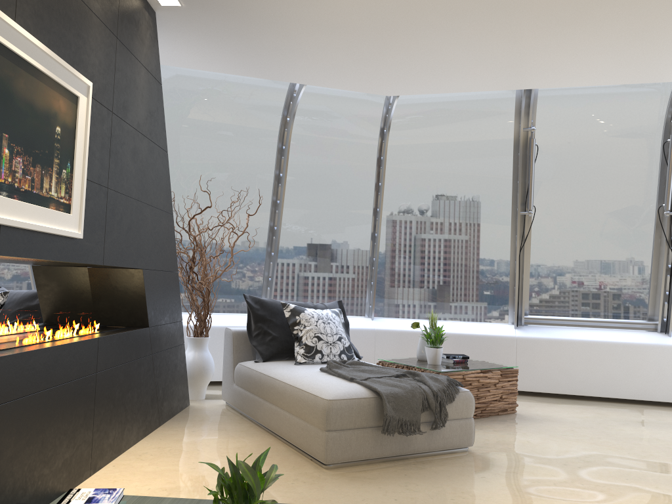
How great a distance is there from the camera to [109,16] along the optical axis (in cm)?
322

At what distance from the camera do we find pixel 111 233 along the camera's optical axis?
132 inches

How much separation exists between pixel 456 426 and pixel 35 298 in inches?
107

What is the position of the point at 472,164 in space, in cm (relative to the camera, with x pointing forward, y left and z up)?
(651, -152, 98)

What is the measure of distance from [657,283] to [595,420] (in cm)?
196

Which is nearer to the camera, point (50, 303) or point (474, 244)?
point (50, 303)

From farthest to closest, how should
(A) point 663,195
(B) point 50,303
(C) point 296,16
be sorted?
(A) point 663,195 → (C) point 296,16 → (B) point 50,303

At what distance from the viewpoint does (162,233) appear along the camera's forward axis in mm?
4239

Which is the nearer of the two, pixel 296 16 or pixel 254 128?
pixel 296 16

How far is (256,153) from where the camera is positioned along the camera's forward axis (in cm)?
634

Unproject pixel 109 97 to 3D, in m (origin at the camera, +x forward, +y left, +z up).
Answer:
(3.27, 1.27, 0.87)

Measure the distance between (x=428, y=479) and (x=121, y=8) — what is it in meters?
3.26

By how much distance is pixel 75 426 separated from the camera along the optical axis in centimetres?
299

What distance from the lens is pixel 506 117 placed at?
20.4ft

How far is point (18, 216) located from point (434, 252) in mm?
5079

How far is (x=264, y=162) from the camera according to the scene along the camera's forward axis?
6385 mm

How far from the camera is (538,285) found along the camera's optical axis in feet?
21.7

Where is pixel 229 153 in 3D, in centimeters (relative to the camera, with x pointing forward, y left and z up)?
(626, 115, 105)

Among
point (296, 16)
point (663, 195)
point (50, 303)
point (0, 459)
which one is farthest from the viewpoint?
point (663, 195)

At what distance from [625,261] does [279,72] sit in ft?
13.8

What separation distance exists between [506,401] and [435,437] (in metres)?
1.67

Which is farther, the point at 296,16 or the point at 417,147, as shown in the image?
the point at 417,147

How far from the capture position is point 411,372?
4.06m
